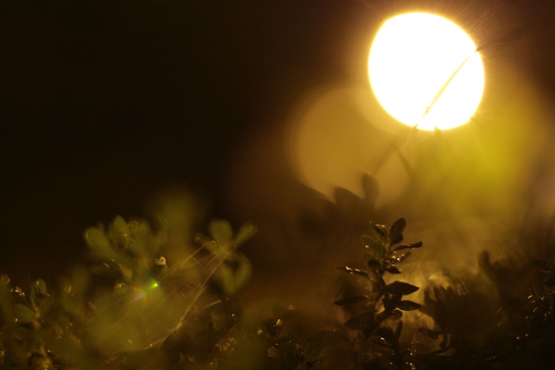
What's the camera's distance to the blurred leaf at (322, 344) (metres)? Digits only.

0.170

